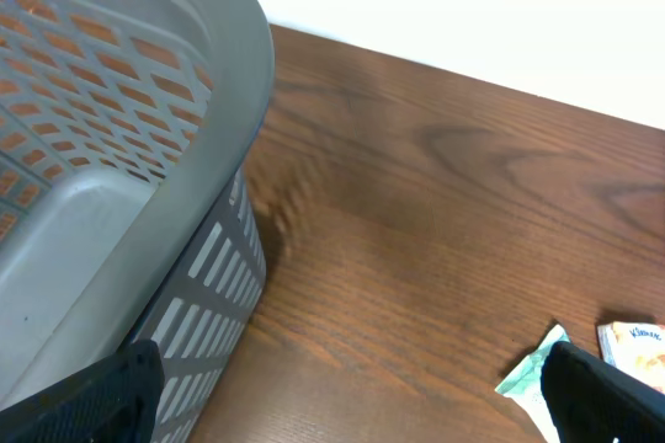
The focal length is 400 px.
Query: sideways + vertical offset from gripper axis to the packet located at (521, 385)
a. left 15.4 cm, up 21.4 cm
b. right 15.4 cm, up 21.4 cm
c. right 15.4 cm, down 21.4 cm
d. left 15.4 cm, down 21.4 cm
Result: c
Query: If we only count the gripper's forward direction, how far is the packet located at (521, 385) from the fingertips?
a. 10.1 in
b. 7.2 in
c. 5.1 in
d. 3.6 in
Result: b
